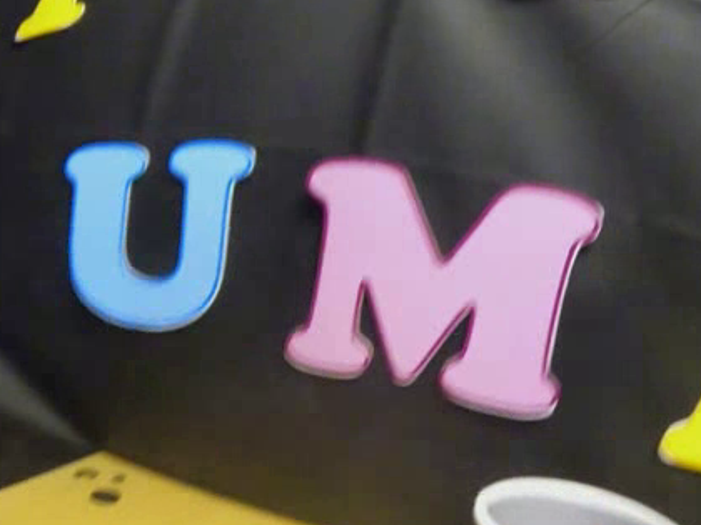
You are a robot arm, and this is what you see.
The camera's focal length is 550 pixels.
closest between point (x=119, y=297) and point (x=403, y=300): point (x=403, y=300)
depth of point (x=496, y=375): 57.8 cm
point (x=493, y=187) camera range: 55.3 cm
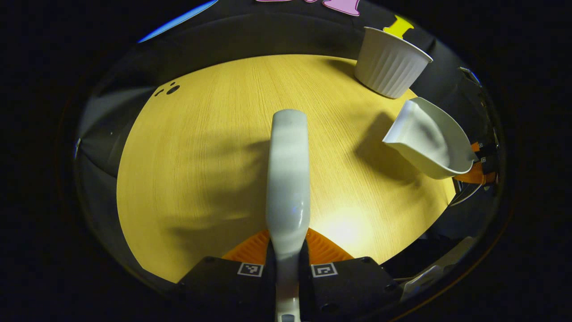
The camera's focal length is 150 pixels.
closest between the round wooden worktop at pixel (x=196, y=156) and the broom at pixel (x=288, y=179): the broom
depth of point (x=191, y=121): 22.9 cm
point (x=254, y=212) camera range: 17.0 cm
